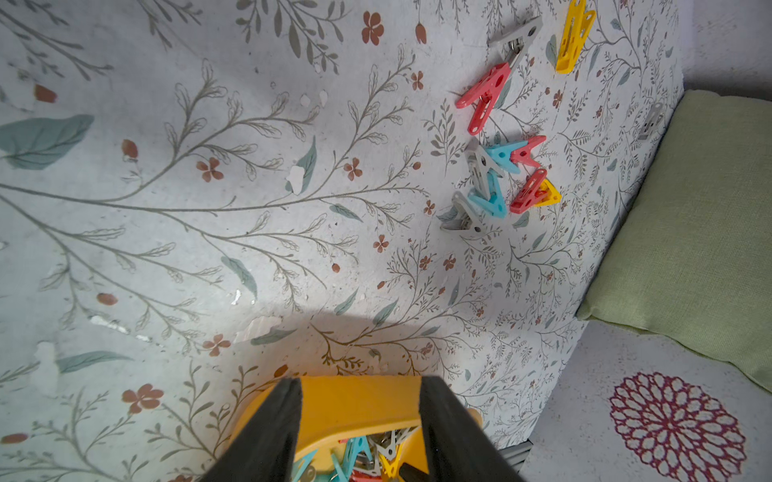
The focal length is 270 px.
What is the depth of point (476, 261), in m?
0.298
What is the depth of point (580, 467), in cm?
59.7
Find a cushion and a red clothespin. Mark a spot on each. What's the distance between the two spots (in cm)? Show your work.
Cushion: pixel (682, 282), depth: about 42.3 cm
Red clothespin: pixel (529, 196), depth: about 29.3 cm
Offset in the image plane: about 33.7 cm
Depth offset = 42.3 - 29.3 = 13.0 cm
Distance = sqrt(offset in the image plane^2 + depth offset^2) = sqrt(33.7^2 + 13.0^2) = 36.1 cm
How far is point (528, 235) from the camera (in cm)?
34.2
